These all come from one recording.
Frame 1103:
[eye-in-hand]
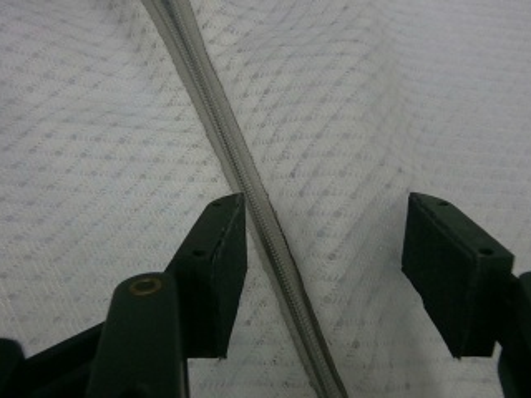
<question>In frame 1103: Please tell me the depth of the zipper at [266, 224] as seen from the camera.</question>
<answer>Approximately 11.9 cm.</answer>
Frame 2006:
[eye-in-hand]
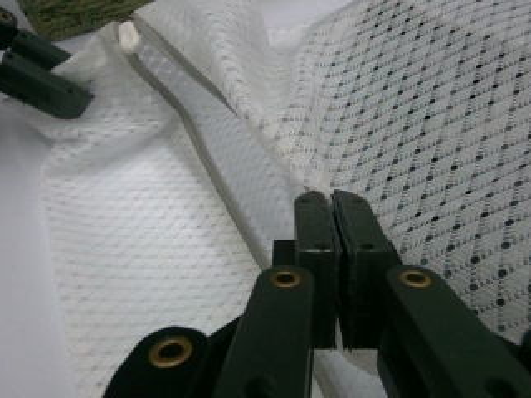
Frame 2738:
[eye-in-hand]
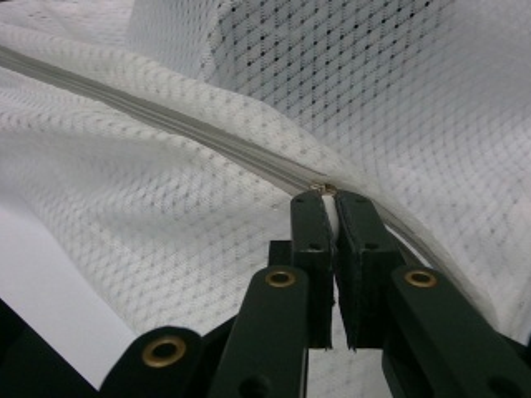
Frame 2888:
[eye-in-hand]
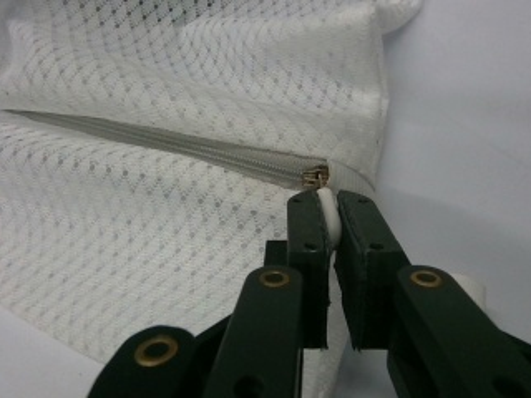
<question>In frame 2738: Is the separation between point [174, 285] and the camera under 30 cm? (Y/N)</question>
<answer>Y.</answer>
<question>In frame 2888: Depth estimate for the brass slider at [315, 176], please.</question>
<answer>Approximately 13.5 cm.</answer>
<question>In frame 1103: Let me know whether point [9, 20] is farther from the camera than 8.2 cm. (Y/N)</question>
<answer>Y.</answer>
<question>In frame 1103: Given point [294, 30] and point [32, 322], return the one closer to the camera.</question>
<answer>Point [32, 322].</answer>
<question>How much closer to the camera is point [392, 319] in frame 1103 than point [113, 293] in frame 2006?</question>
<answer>7.9 cm.</answer>
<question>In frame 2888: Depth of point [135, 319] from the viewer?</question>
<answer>Approximately 13.3 cm.</answer>
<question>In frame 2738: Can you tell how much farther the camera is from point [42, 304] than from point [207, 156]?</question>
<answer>Approximately 4.9 cm.</answer>
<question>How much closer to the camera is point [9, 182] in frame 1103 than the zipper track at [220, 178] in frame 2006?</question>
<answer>8.2 cm.</answer>
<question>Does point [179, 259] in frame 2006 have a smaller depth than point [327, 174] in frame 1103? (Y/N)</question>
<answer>N.</answer>
